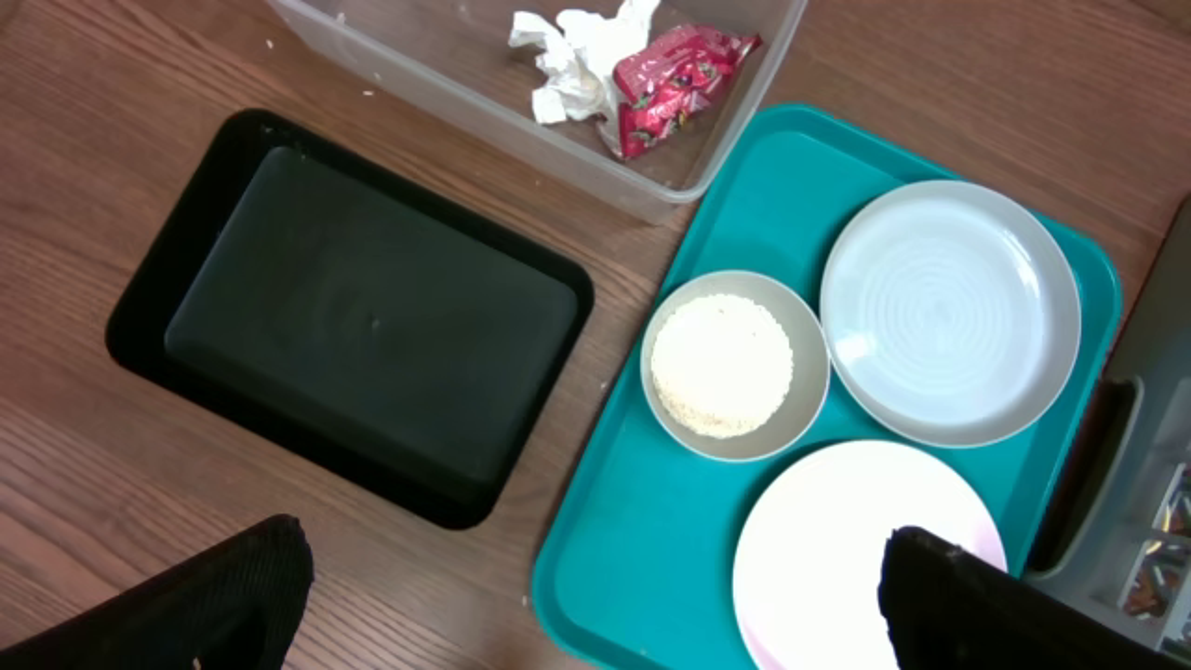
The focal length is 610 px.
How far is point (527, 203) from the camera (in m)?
0.433
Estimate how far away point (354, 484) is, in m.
0.412
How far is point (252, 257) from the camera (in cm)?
42.0
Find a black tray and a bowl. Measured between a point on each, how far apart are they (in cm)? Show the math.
Black tray: at (341, 309), depth ≈ 41.9 cm
Bowl: at (737, 281), depth ≈ 39.5 cm
Difference across the image ≈ 27.0 cm
Depth difference = 41.9 - 39.5 = 2.4 cm
Straight-line distance = √(difference across the image² + depth difference²) = √(27.0² + 2.4²) = 27.1 cm
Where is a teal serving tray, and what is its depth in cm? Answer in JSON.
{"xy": [635, 561], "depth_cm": 41.2}
